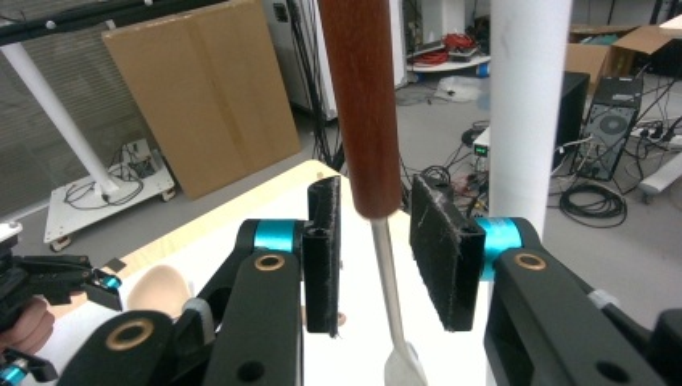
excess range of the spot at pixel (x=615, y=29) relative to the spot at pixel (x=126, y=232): 0.31 meters
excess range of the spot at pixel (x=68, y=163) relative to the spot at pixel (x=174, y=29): 0.67 meters
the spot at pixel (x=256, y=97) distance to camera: 1.93 meters
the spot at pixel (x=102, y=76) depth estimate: 2.15 meters
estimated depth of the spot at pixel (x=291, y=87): 2.44 meters
